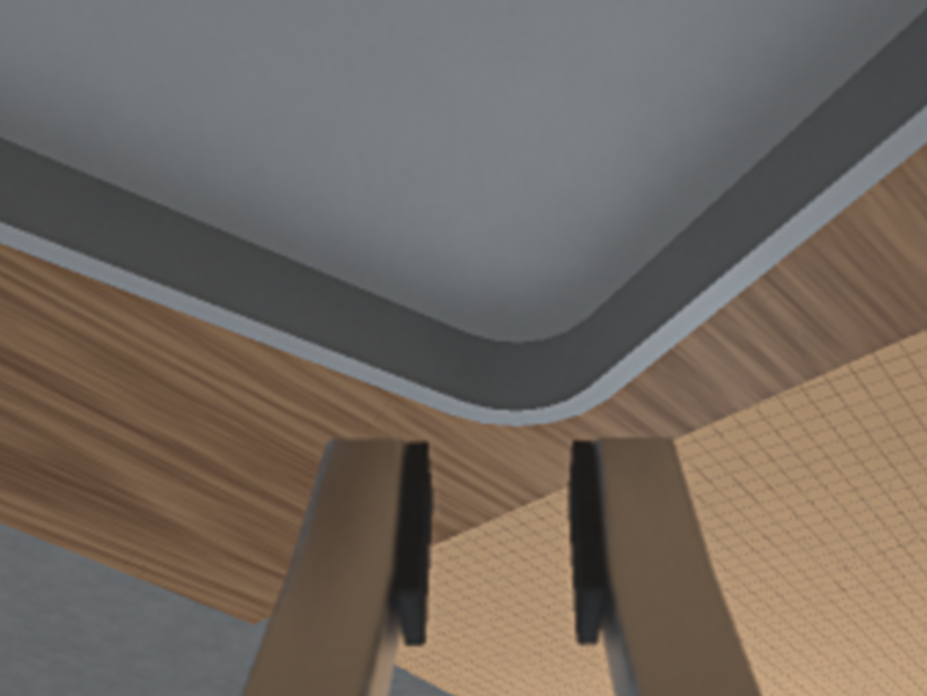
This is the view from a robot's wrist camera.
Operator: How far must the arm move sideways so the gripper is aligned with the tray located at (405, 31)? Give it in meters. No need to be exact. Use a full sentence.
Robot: The lateral move that lines the hand up with the tray located at (405, 31) is 0.02 m left.
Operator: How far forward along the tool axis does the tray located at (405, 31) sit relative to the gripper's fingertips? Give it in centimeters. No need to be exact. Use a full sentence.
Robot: In the gripper's forward direction, the gap from the tips to the tray located at (405, 31) measures 13 cm.
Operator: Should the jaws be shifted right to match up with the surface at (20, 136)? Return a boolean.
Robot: false
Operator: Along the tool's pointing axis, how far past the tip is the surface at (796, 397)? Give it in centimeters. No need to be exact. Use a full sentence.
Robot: Moving straight along its axis, the tool tip reaches the level of the surface at (796, 397) after 14 cm.
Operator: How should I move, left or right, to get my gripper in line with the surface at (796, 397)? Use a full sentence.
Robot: The side of the gripper that the surface at (796, 397) is on is the right.
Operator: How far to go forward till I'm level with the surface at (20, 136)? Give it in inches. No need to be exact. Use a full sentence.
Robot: Measured along the approach axis, the fingertips are short of the surface at (20, 136) by 5 in.
